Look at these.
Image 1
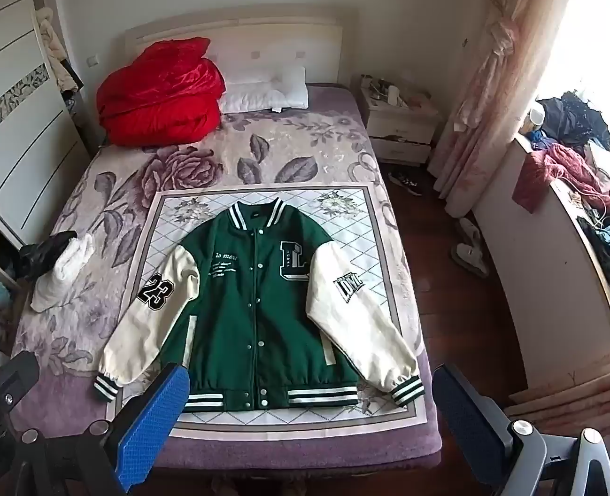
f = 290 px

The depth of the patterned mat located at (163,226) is three feet.
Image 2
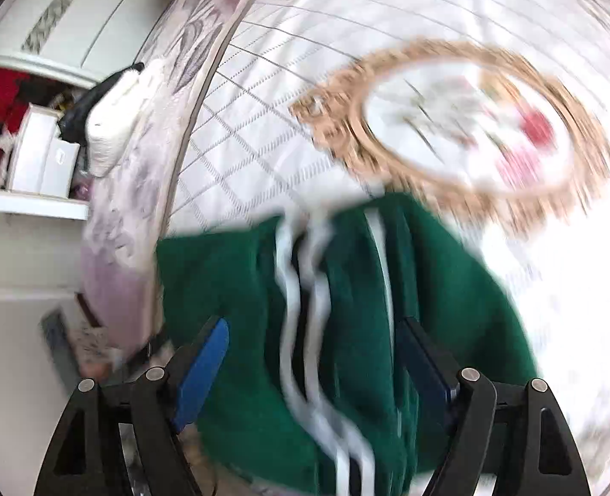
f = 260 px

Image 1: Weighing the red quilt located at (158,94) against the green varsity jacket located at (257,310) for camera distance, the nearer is the green varsity jacket.
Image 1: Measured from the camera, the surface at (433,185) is seven feet away.
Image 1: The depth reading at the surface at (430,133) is six feet.
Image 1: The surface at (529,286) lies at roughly four feet from the camera.
